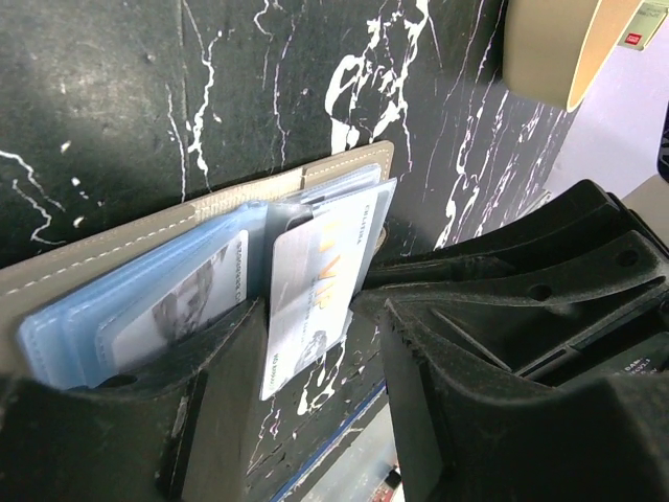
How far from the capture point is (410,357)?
0.309ft

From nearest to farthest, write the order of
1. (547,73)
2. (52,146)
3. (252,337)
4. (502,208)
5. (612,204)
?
(52,146), (252,337), (612,204), (547,73), (502,208)

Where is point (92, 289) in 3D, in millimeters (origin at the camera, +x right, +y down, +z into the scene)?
(-53, 8, 92)

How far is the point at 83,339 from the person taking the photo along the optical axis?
0.093m

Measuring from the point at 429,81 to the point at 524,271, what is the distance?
0.100 m

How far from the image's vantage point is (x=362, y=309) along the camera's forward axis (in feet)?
0.623

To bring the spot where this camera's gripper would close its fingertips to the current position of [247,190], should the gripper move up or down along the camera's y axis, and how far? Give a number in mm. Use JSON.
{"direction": "up", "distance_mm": 38}

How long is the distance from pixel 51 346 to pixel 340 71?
112mm

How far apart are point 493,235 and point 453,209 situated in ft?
0.353

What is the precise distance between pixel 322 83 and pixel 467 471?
0.368 ft

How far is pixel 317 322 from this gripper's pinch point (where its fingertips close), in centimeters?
2.8

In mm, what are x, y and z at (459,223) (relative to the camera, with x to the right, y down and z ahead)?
(108, -25, 335)

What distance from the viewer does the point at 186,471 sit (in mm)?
69

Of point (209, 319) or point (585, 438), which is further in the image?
point (209, 319)

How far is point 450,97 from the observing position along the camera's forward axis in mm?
208

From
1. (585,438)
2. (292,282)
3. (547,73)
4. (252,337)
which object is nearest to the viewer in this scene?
(585,438)

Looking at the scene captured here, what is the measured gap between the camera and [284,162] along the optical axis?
0.436 feet

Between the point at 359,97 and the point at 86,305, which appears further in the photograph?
the point at 359,97

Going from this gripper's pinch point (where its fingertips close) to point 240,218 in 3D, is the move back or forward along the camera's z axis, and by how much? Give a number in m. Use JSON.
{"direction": "back", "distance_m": 0.028}

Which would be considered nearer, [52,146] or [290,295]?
[52,146]

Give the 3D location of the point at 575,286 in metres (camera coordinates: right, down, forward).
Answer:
(0.097, 0.013, 0.159)

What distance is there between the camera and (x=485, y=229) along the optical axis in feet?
1.396

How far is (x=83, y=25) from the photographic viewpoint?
0.239 ft

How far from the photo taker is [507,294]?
0.169 meters

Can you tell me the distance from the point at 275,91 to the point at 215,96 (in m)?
0.021

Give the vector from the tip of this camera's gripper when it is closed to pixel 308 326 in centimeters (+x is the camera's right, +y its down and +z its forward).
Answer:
(-0.6, 1.1, 2.1)

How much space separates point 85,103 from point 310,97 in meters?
0.068
